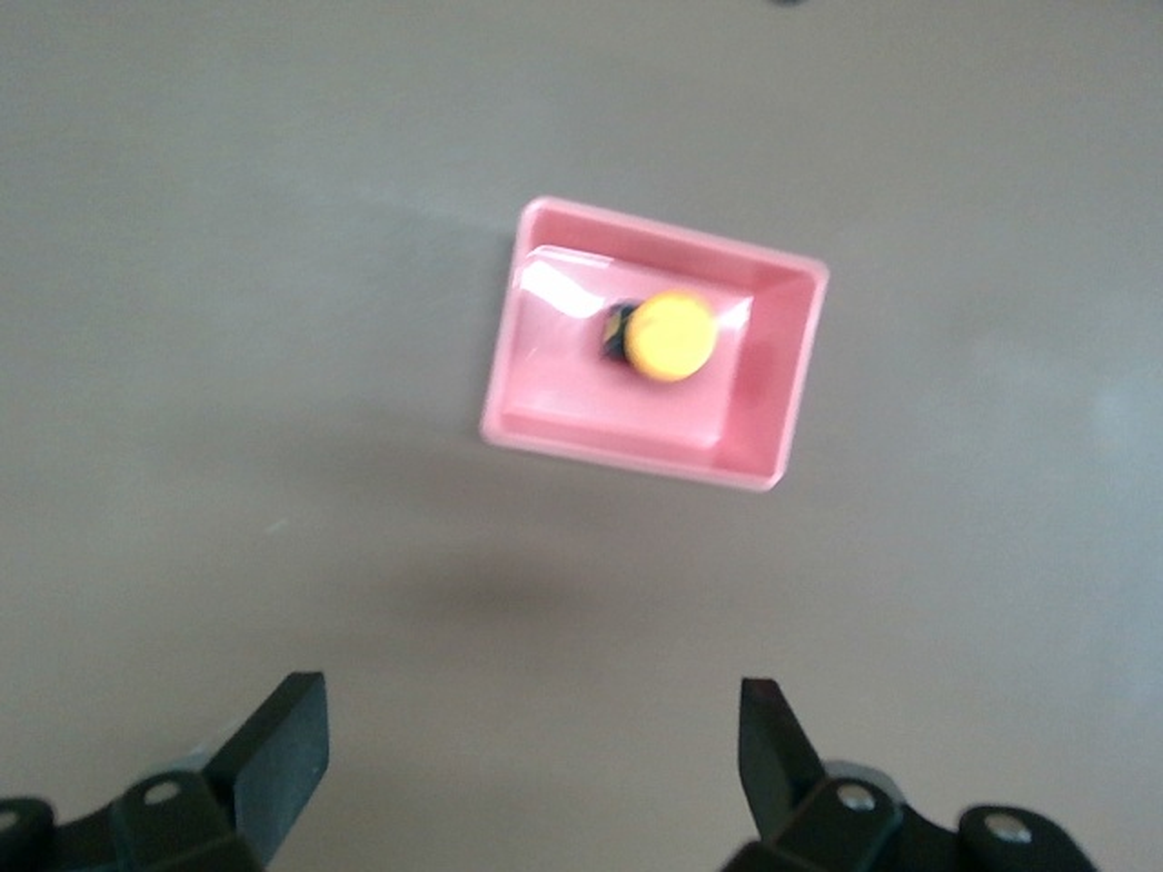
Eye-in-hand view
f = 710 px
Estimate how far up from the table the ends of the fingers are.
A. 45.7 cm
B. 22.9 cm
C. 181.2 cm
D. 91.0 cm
B
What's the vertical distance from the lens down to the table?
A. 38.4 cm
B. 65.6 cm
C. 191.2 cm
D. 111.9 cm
A
